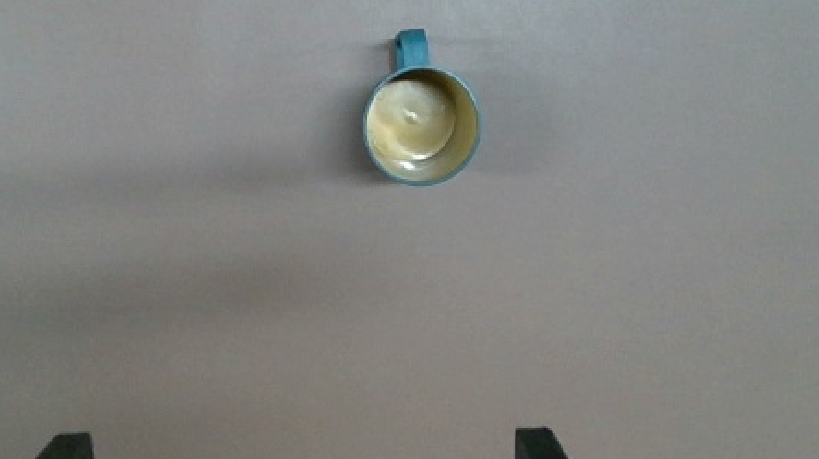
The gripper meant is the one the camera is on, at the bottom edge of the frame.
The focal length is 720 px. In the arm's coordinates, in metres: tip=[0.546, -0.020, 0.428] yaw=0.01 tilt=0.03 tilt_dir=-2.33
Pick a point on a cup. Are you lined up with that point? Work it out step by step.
Cup: at (423, 122)
Going straight down, the gripper lands at: (350, 179)
Offset right in the picture: about 0.059 m
Offset up in the picture: about 0.046 m
Picture right, in the arm's axes = (cos(yaw), sin(yaw)) = (cos(0.01), sin(0.01)) = (1.000, 0.010)
Picture up, in the arm's axes = (-sin(yaw), cos(yaw)) = (-0.010, 1.000)
Move = offset right * picture right + offset up * picture up = 0.059 * (1.000, 0.010) + 0.046 * (-0.010, 1.000) = (0.059, 0.047) m
New position = tip + move = (0.546, -0.020) + (0.059, 0.047) = (0.605, 0.027) m
Distance to move = sqrt(0.059^2 + 0.047^2) = 0.075 m
Lined up (within 0.02 m)? 0.075 >= 0.02, so no
